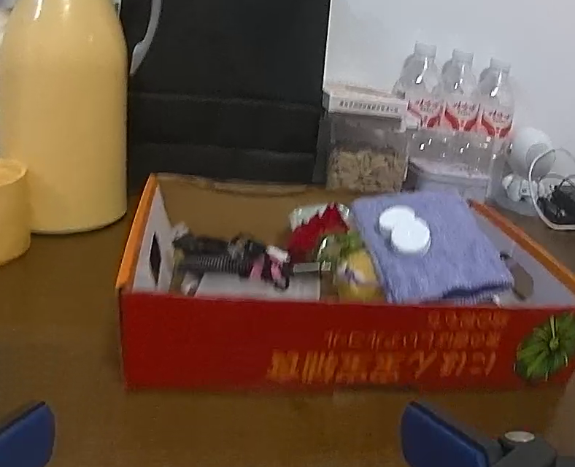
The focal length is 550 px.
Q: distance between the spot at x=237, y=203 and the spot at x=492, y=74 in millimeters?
496 mm
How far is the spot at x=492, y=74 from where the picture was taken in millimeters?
772 mm
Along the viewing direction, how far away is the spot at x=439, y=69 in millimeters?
773 mm
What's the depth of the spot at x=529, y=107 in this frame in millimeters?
822 mm
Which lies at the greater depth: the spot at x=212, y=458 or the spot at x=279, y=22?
the spot at x=279, y=22
